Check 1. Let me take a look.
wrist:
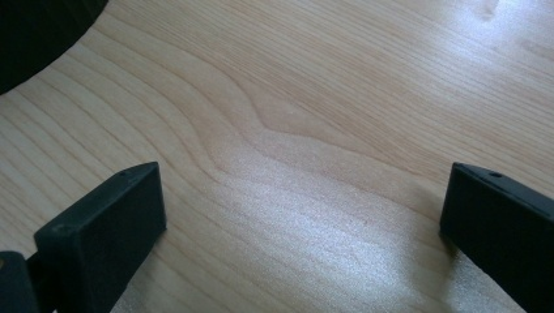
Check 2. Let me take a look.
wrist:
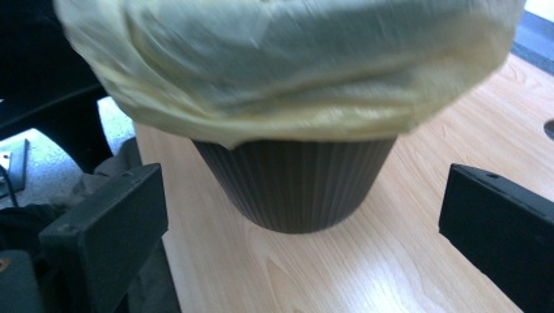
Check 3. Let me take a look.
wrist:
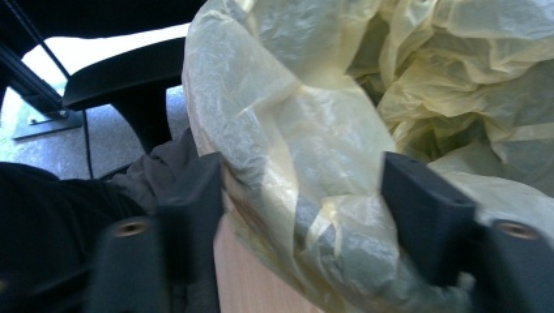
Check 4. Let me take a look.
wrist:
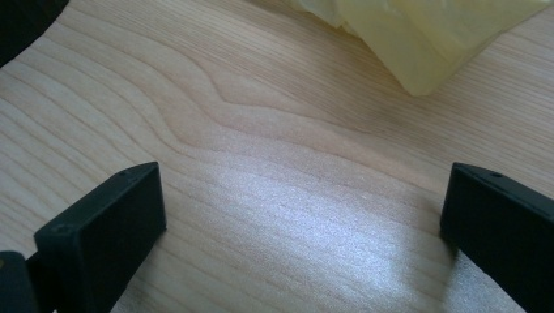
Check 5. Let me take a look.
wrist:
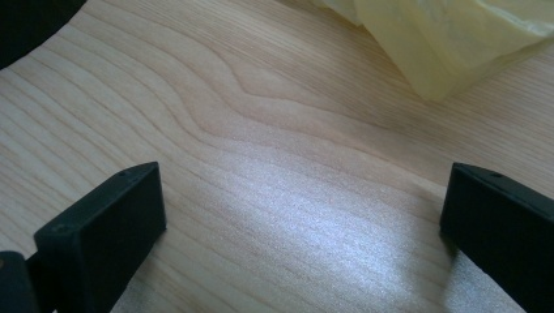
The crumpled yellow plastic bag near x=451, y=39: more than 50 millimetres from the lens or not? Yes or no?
yes
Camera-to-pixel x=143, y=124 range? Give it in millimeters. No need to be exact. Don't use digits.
one hundred sixteen millimetres
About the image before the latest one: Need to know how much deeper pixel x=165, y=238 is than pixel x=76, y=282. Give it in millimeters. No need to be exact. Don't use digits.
forty-one millimetres
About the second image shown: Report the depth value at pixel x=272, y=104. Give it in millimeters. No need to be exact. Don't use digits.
one hundred seventeen millimetres
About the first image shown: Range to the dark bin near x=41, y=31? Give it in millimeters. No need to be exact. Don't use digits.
one hundred twenty-one millimetres
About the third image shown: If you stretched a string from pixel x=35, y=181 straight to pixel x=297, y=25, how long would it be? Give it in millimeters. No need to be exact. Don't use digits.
three hundred sixty-five millimetres
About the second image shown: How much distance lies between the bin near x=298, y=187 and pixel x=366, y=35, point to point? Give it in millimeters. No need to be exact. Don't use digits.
one hundred thirty-one millimetres
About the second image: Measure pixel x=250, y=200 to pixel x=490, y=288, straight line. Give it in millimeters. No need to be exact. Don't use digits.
two hundred forty-nine millimetres
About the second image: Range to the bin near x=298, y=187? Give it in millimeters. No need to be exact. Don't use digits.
two hundred ten millimetres
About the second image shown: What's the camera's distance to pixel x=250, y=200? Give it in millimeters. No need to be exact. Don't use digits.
two hundred fifty-five millimetres
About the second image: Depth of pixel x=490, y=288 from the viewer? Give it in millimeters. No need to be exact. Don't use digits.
two hundred seventy-four millimetres
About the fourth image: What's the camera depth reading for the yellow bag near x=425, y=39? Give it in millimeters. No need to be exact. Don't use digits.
one hundred three millimetres
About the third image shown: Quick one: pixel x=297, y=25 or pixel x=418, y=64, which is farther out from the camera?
pixel x=418, y=64
